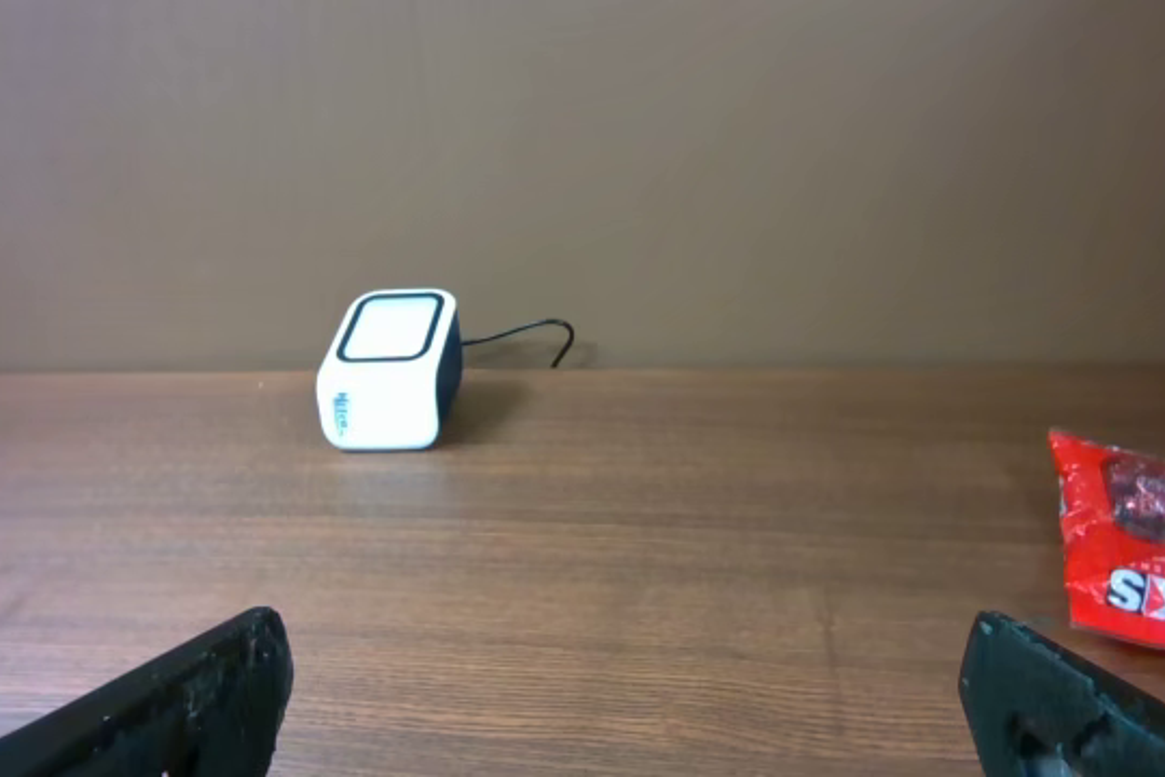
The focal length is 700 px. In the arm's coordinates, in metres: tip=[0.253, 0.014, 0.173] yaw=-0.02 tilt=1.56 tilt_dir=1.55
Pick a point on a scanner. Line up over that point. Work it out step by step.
Scanner: at (391, 367)
Spot straight below the gripper: below the image
Gap right in the image ≈ -0.176 m
Gap up in the image ≈ 0.393 m
Image right, in the arm's axes = (cos(yaw), sin(yaw)) = (cos(-0.02), sin(-0.02)) = (1.000, -0.020)
Image up, in the arm's axes = (-sin(yaw), cos(yaw)) = (0.020, 1.000)
Move = gap right × image right + gap up × image up = -0.176 × (1.000, -0.020) + 0.393 × (0.020, 1.000) = (-0.168, 0.397) m
Goal = tip + move = (0.253, 0.014) + (-0.168, 0.397) = (0.085, 0.411) m
Length of the move = √((-0.168)² + 0.397²) = 0.431 m
Already lined up (within 0.02 m)? 0.431 ≥ 0.02, so no
